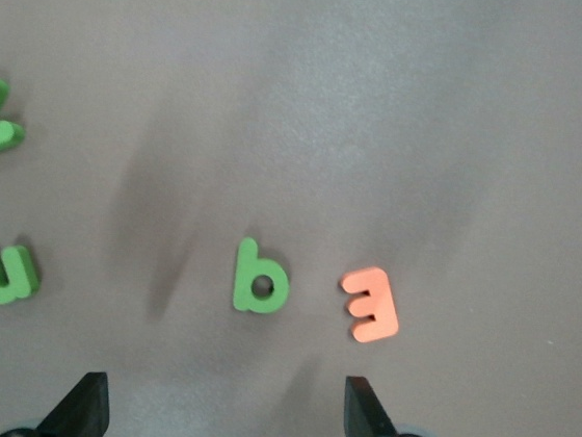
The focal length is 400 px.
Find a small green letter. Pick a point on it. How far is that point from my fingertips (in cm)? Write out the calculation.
Where the fingertips would meet: at (227, 395), depth ≈ 16.4 cm
Small green letter: at (250, 266), depth ≈ 18.2 cm
Forward = object depth - fingertip depth = 18.2 - 16.4 = 1.8 cm
Right of the fingertips ≈ 1.0 cm
Down from the fingertips ≈ -5.1 cm
Straight-line distance = sqrt(forward^2 + right^2 + down^2) = sqrt(1.8^2 + 1.0^2 + (-5.1)^2) = 5.5 cm
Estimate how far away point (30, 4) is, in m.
0.18
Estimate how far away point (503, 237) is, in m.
0.19
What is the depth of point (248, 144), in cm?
18.3
